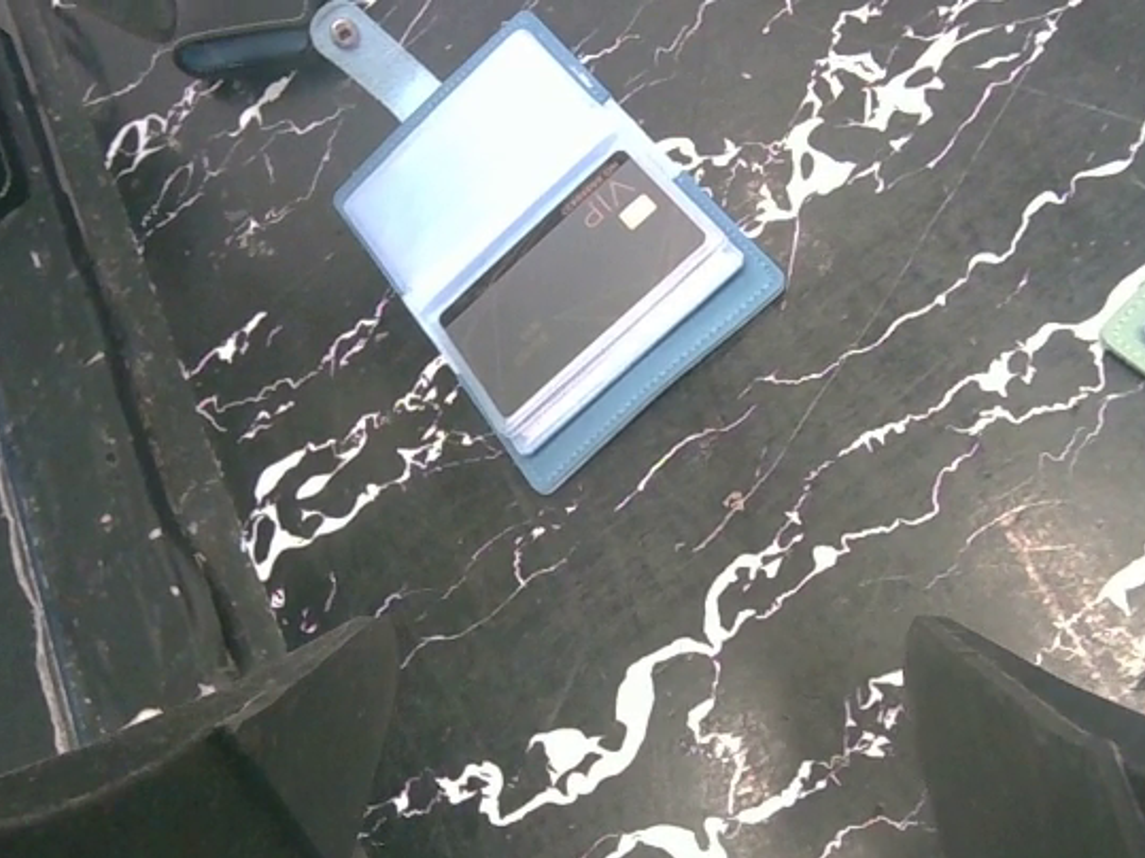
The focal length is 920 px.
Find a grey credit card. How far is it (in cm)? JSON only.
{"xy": [610, 243], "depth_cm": 29.8}
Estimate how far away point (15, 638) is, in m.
0.37
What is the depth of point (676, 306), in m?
0.28
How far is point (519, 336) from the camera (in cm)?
30.3
